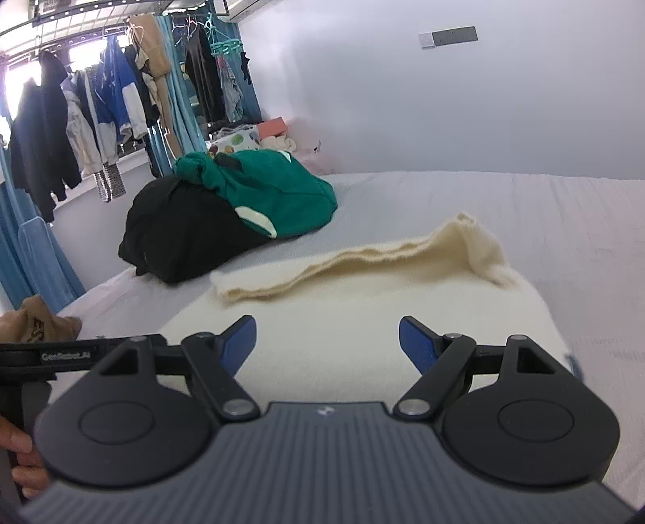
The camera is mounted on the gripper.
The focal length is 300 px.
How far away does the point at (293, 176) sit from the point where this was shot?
74.3 centimetres

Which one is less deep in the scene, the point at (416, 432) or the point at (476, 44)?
The point at (416, 432)

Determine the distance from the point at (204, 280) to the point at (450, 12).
165.0 centimetres

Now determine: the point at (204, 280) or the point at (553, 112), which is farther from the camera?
The point at (553, 112)

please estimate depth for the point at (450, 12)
109.4 centimetres

